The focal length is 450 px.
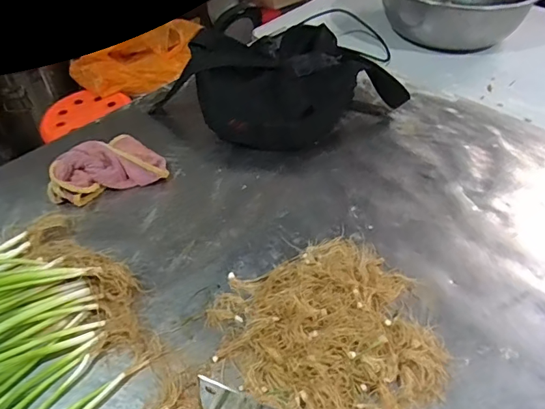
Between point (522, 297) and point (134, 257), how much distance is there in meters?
0.445

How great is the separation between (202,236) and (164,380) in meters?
0.179

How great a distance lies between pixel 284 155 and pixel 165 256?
8.99 inches

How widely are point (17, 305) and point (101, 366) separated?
106mm

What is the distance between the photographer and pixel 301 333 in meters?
0.453

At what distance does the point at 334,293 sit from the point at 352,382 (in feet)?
0.297

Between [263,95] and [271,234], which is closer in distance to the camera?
[271,234]

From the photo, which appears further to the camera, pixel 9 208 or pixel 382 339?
pixel 9 208

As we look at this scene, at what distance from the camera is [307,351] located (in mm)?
442

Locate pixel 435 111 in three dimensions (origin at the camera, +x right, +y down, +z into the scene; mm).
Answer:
(259, -148, 719)

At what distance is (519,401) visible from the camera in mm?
428

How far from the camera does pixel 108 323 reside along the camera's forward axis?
1.551 ft

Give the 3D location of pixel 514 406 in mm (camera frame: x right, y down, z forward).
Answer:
(227, 189, 425)

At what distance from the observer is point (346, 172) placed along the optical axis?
0.631 m

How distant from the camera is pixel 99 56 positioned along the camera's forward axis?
3.758ft

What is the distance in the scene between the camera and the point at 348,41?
3.019 feet

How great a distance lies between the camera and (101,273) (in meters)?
0.476

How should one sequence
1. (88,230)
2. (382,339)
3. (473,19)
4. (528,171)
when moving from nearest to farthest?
1. (382,339)
2. (88,230)
3. (528,171)
4. (473,19)

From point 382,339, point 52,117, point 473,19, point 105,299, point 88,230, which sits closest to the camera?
point 382,339

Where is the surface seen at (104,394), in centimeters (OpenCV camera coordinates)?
(-16.2, 18.3, 43.7)

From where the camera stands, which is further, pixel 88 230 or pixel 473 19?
pixel 473 19

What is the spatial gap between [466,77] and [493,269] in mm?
448

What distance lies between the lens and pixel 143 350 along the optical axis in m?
0.462
